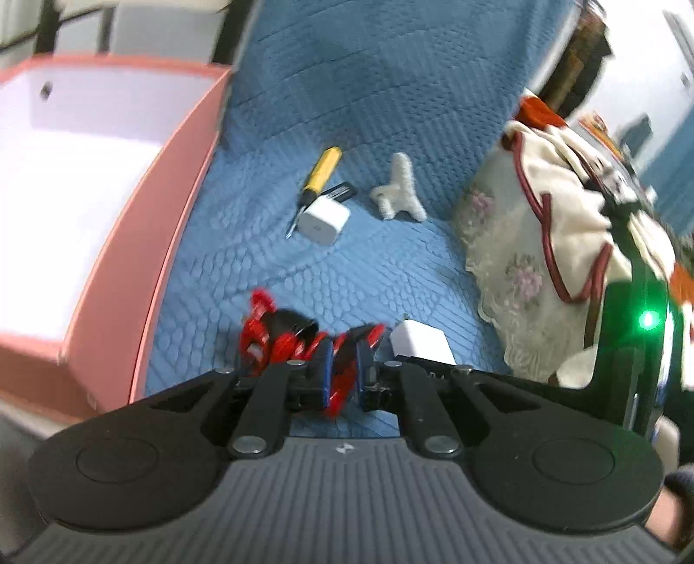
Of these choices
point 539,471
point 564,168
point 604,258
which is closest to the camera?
point 539,471

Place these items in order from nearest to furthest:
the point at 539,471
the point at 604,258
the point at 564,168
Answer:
the point at 539,471
the point at 604,258
the point at 564,168

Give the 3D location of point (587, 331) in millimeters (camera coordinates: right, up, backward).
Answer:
(238, -52, -256)

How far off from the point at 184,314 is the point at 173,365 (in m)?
0.045

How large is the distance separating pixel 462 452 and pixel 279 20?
393 millimetres

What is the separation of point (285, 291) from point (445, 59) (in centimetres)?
33.4

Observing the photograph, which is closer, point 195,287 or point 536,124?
point 195,287

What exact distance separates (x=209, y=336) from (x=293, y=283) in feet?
0.322

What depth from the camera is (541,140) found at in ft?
1.269

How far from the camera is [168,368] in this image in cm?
21.2

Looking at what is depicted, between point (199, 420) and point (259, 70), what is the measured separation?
36.9 centimetres

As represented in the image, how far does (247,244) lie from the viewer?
0.322 metres

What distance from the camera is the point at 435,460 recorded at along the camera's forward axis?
5.7cm

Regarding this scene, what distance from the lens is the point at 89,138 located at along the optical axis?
298 mm

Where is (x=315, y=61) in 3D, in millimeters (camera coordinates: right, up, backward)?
(-33, 248, -318)

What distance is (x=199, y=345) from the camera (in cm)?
23.2

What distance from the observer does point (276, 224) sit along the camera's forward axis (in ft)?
1.168

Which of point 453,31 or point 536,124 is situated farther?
point 536,124

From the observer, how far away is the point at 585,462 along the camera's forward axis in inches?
1.77

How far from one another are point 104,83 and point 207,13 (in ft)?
0.474

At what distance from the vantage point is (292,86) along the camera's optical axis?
33.8cm

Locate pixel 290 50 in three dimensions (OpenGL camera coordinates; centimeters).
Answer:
(-6.1, 25.5, -30.1)

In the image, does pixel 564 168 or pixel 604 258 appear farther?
pixel 564 168
